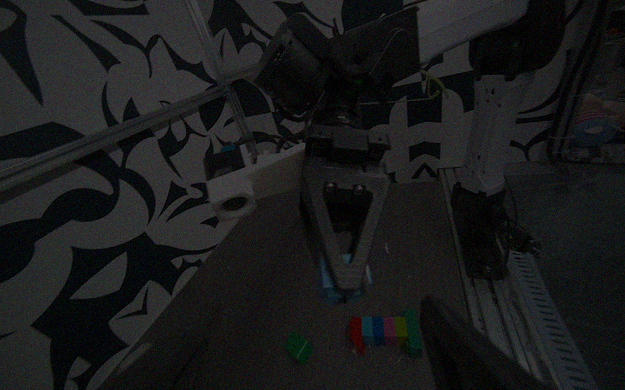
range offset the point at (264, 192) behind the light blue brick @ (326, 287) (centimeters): 5.6
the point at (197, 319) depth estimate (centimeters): 8.5
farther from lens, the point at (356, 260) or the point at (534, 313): point at (534, 313)
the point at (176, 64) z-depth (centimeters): 69.8
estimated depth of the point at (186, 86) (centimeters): 72.7
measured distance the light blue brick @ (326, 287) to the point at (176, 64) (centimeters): 84.3
